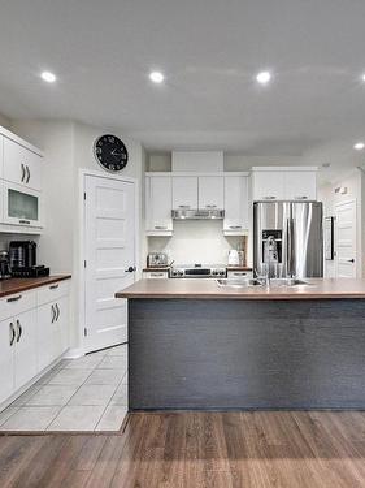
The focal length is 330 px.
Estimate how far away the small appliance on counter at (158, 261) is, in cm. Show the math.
Edges: (146, 260), (169, 260)
Actual span ≈ 33.7 cm
Span in the image = 169 - 146 = 23 px
Depth = focal length × actual span / span in the image = 330 × 33.7 / 23 = 483.5 cm
